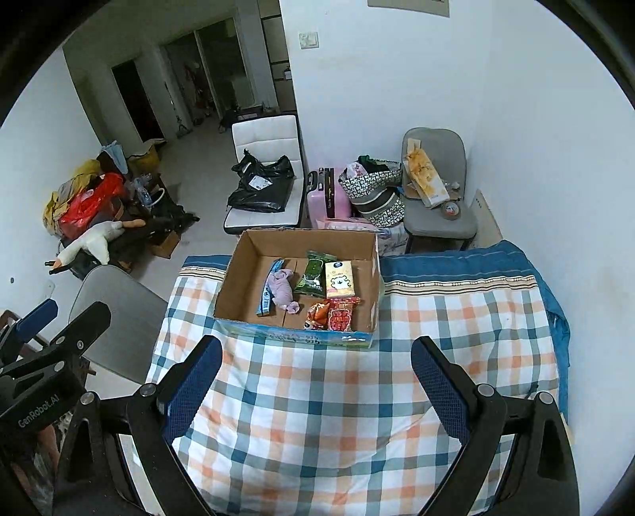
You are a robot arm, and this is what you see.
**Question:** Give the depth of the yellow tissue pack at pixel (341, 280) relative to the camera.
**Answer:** 0.563 metres.

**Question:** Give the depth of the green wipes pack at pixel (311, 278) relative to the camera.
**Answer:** 0.586 metres.

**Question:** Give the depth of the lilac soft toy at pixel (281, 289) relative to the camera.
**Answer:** 0.577 metres.

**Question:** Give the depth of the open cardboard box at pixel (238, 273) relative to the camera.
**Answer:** 0.590 metres.

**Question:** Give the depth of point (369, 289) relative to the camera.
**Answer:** 0.594 metres.

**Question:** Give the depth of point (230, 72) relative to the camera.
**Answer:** 2.916 metres.

